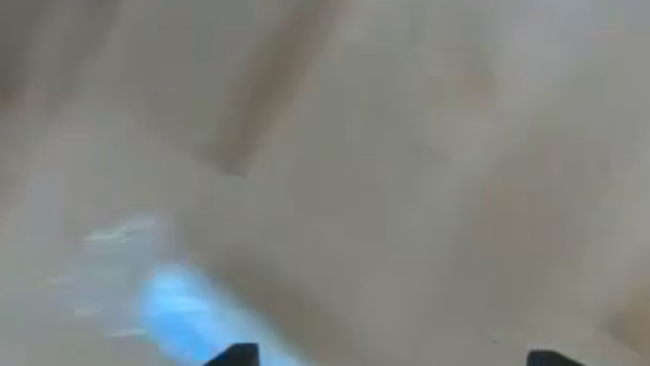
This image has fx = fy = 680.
Can you tell how far the point at (523, 208) is from the camera?
14.5 centimeters
Does the point at (95, 216) fall at a range of less than 34 centimeters from the camera? (yes/no)
Yes
Distance of the point at (256, 323) from camera < 30 centimeters? (yes/no)
Yes
